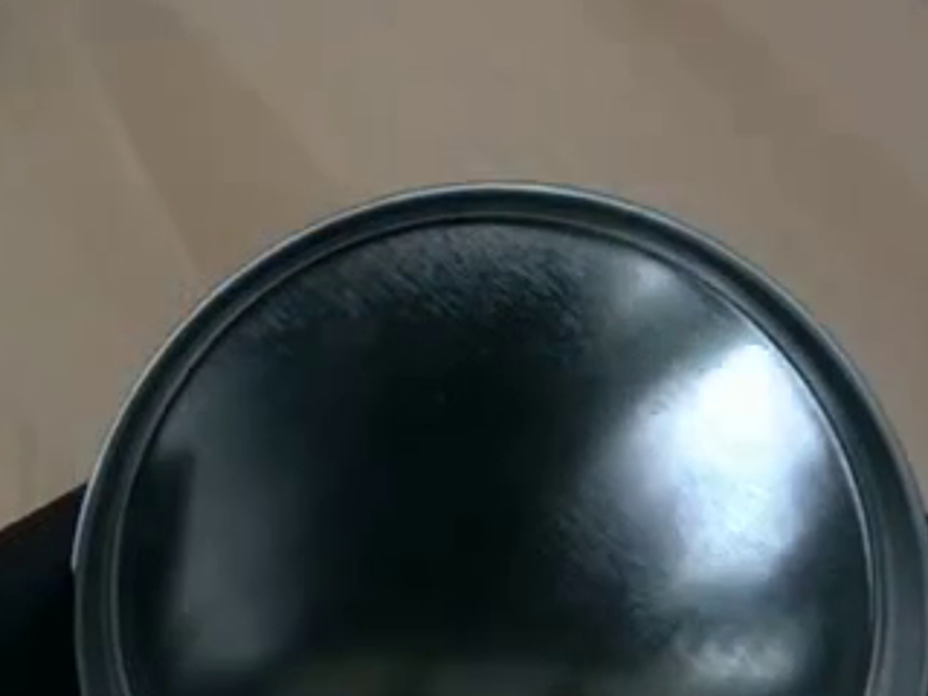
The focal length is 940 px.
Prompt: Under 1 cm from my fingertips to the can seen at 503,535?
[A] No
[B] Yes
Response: A

